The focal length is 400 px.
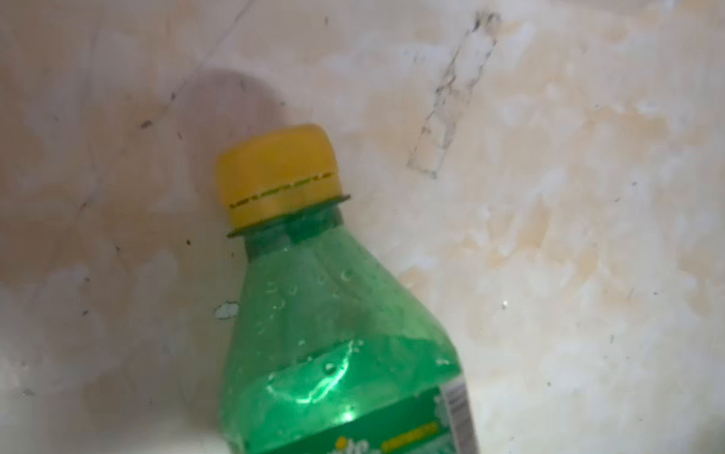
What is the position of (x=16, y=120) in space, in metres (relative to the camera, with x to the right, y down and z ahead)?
(-0.080, -0.023, 0.088)

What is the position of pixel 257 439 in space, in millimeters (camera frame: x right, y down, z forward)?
(-22, 42, 80)

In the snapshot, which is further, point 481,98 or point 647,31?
point 647,31

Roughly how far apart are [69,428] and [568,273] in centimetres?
19.0

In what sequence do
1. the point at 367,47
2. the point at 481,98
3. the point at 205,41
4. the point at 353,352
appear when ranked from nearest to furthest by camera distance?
the point at 353,352 < the point at 205,41 < the point at 367,47 < the point at 481,98

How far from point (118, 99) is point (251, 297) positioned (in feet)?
0.19

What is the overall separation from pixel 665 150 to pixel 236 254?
197 millimetres

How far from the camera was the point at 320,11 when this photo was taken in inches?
4.74

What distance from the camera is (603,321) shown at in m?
0.20

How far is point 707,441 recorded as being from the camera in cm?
26.3

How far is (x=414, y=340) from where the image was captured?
0.295ft

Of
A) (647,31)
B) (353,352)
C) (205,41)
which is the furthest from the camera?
(647,31)

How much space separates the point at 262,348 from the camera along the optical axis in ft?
0.28

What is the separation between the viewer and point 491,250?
0.528ft

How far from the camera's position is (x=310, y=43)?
0.392 feet

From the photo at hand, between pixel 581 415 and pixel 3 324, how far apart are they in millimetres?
233

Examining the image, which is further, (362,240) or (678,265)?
(678,265)

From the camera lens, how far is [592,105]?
0.581ft

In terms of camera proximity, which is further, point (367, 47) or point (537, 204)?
point (537, 204)

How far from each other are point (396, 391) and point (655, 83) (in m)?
0.18

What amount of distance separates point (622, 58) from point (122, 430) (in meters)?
0.22

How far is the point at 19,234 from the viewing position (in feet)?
0.29

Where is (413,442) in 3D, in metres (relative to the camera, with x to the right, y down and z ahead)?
(0.011, 0.043, 0.084)
